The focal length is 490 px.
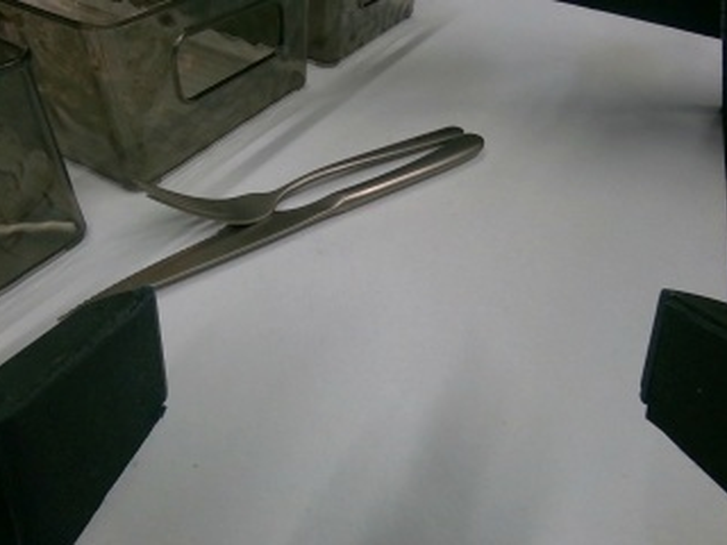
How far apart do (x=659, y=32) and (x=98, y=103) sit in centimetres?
51.0

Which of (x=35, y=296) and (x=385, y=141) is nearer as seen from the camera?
(x=35, y=296)

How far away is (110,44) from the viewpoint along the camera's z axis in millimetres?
187

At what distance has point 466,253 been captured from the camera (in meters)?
0.231

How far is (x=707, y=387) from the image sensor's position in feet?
0.234

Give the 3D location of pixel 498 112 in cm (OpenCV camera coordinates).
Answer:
(9.1, -10.7, 33.1)

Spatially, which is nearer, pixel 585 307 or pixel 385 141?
pixel 585 307

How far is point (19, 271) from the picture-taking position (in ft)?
0.616

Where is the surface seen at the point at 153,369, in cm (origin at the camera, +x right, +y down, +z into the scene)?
(-3.5, 1.6, 8.1)

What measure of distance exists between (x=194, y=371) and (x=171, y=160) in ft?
0.388

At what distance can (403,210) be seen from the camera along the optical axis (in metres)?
0.249

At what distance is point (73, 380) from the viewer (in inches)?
2.51

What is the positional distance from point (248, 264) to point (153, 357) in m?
0.133

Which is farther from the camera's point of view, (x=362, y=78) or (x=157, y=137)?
(x=362, y=78)

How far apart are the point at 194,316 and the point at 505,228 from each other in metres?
0.153

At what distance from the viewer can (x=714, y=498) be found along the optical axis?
6.36 inches

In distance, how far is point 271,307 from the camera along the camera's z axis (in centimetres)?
19.7
